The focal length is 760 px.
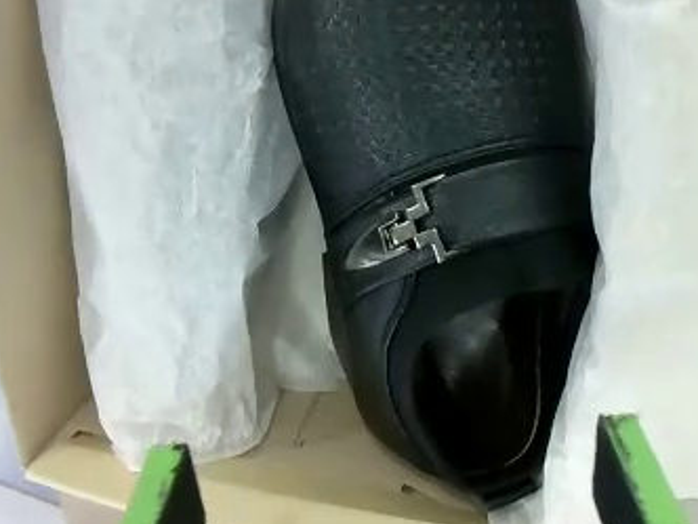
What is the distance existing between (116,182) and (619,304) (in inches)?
6.41

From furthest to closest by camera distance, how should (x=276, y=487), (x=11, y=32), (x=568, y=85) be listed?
1. (x=276, y=487)
2. (x=11, y=32)
3. (x=568, y=85)

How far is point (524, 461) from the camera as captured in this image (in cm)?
26.2

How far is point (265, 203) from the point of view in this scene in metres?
0.26

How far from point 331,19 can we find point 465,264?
84mm

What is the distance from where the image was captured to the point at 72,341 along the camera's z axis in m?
0.32

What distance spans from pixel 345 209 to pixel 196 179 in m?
0.05

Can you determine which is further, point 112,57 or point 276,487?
point 276,487

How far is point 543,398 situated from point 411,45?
12.4 centimetres

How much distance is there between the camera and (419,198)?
0.23 meters

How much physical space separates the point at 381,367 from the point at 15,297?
14.1 cm

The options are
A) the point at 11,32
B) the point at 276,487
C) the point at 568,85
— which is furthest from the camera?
the point at 276,487

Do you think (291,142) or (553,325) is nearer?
(553,325)

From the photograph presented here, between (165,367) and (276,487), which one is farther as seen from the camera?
(276,487)

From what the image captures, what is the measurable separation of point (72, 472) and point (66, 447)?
1.7cm

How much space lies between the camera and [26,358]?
0.922 feet

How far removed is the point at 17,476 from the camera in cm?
211.7

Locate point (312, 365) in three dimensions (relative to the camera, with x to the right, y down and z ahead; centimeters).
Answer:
(-1.7, 4.8, 35.7)

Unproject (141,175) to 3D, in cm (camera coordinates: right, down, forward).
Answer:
(-6.8, -2.7, 24.4)

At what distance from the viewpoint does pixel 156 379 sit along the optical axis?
0.27m

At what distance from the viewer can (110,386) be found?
0.28 metres

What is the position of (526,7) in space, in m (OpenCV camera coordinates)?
(0.052, -0.075, 0.214)

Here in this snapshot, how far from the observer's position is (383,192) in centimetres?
23.2
